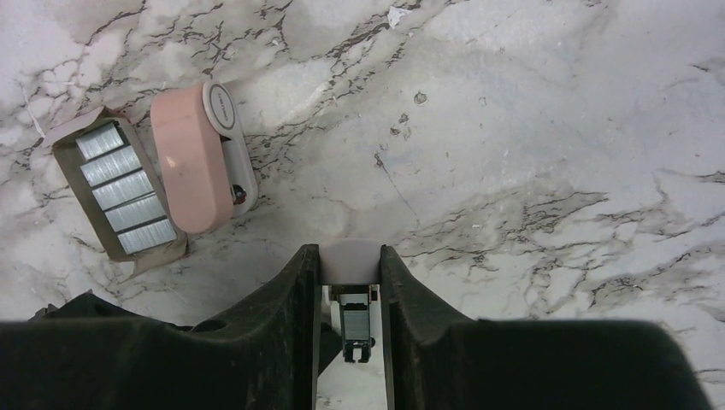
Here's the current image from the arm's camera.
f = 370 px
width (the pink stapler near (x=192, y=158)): 4 centimetres.
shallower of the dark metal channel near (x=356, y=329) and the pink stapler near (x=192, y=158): The pink stapler.
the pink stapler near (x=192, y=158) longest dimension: 6 centimetres.
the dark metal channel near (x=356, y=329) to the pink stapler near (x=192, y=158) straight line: 11 centimetres.
